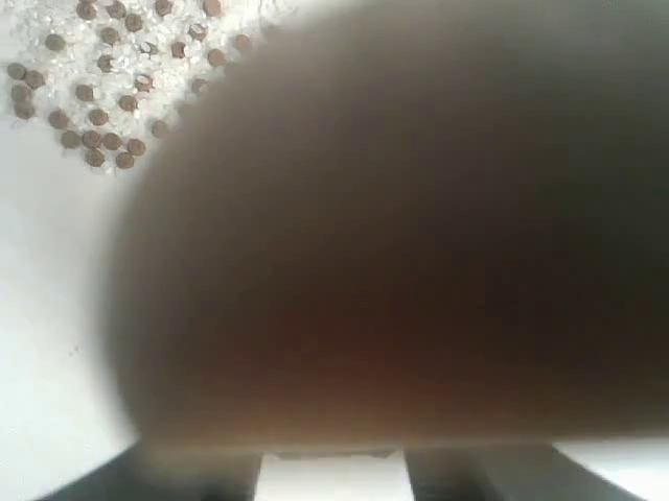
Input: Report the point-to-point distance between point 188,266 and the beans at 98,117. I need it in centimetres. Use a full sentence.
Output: The direct distance between point 188,266 and the beans at 98,117 works out to 7.9 cm.
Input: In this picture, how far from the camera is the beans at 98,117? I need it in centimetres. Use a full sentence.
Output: Along the camera's viewing axis, the beans at 98,117 are 23.6 cm out.
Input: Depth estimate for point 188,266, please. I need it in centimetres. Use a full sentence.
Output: From the lens, point 188,266 is about 24.5 cm away.
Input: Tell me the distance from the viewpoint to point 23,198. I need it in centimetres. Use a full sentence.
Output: The photo places point 23,198 at a depth of 23.4 cm.
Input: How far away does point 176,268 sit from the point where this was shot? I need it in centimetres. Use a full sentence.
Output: Relative to the camera, point 176,268 sits at a depth of 24.4 cm.
